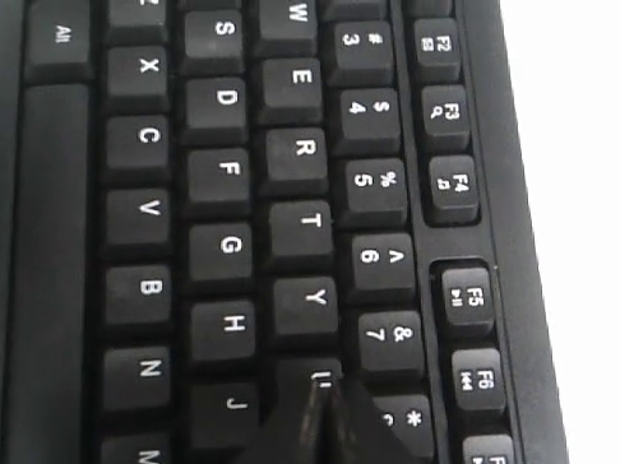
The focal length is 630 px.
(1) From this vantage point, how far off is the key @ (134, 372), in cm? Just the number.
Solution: 14.0
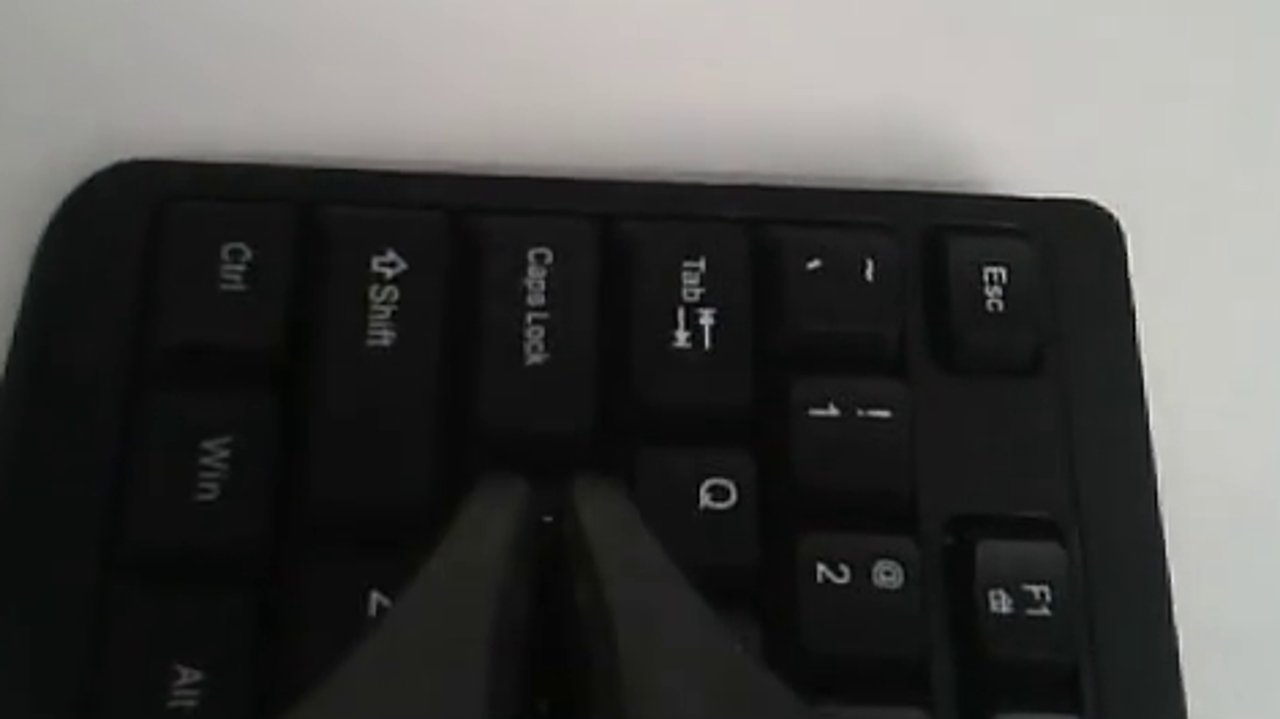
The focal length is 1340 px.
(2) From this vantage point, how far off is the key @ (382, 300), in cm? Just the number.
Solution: 16.4
